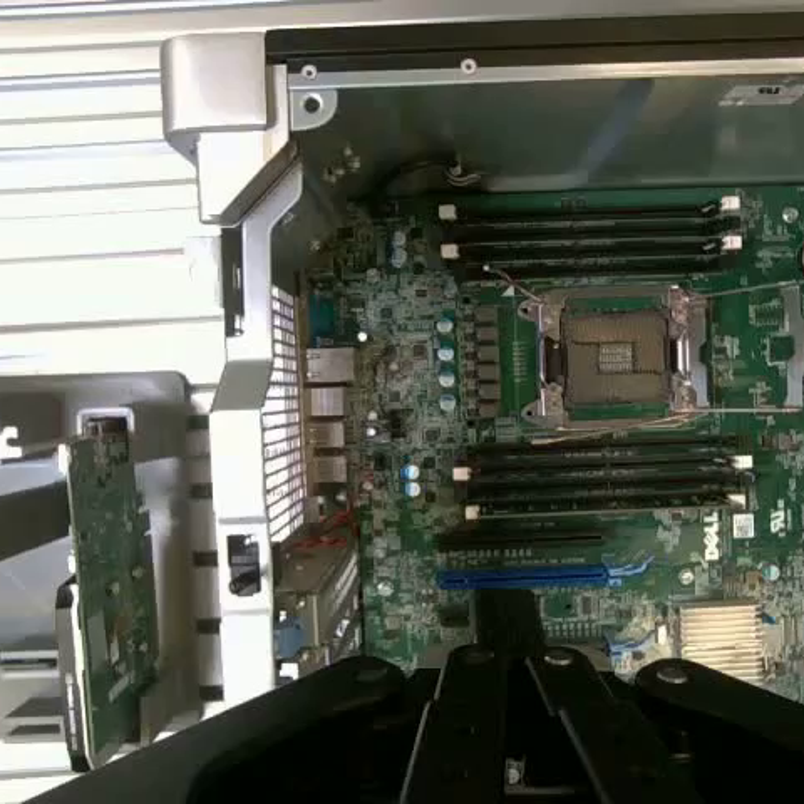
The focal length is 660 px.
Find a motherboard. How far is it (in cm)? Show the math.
Pixel: (597, 401)
Edge pixels: (590, 191), (598, 655)
Apparent size = √((598 − 590)² + (655 − 191)²) = 464 px
True size ≈ 25.1 cm
Depth = focal length × true size ÷ apparent size = 660 × 25.1 ÷ 464 = 35.7 cm
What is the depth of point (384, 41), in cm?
20.3
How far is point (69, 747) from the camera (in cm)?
30.2
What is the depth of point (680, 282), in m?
0.353
